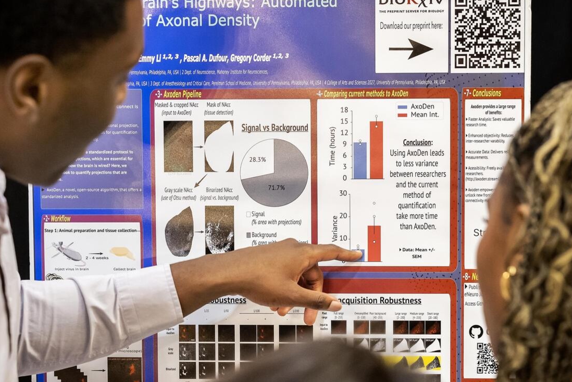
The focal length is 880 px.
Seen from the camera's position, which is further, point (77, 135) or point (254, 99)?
point (254, 99)

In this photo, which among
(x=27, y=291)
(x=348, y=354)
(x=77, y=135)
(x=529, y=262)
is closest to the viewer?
(x=348, y=354)

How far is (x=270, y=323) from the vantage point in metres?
1.96

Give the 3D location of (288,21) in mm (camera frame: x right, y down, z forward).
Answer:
(7, -371, 1922)

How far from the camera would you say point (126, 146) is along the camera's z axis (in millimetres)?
1963

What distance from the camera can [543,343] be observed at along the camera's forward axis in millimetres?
1104

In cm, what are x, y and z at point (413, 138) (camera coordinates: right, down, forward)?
(28, -11, 191)

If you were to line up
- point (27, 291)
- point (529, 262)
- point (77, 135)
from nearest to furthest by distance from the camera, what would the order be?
point (529, 262) < point (77, 135) < point (27, 291)

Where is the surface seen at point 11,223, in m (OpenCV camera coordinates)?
(-0.66, 0.08, 2.11)

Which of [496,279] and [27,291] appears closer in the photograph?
[496,279]

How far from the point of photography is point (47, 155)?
1.34m

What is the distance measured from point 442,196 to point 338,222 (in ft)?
0.77

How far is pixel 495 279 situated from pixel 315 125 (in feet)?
2.59

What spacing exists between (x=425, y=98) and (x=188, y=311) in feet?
2.25

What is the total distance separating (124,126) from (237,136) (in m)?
0.25

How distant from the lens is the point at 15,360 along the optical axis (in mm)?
1512

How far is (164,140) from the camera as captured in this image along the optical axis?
1.96 metres

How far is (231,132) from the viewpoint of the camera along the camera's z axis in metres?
1.95

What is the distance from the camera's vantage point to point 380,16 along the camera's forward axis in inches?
74.8

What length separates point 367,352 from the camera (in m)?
0.73

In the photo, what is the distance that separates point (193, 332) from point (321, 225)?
14.9 inches

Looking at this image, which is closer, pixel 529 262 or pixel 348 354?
pixel 348 354

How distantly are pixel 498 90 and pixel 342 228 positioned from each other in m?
0.45
